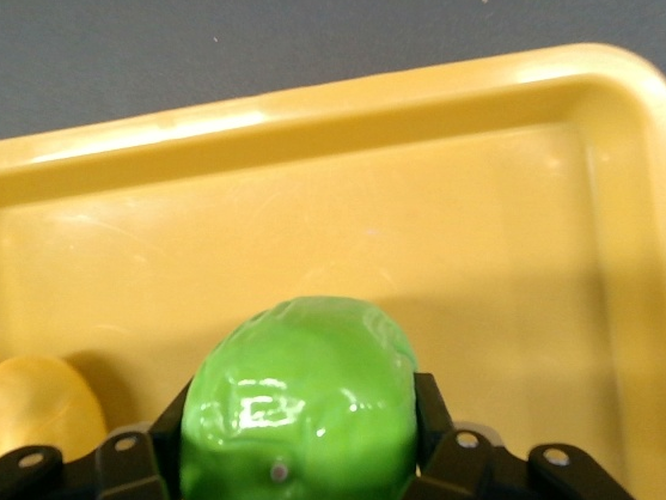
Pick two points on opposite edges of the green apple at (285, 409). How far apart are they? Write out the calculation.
Real size ~ 6.0 cm
Opposite edges: (184, 409), (414, 409)
Size in pixels = 414 - 184 = 230 px
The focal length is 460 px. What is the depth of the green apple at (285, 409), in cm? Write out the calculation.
Depth = focal length * real size / size in pixels = 460 * 6.0 / 230 = 12.0 cm
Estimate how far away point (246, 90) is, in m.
0.209
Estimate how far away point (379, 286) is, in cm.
20.7
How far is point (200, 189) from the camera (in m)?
0.211
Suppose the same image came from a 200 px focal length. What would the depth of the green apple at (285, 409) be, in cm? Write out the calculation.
Depth = focal length * real size / size in pixels = 200 * 6.0 / 230 = 5.2 cm
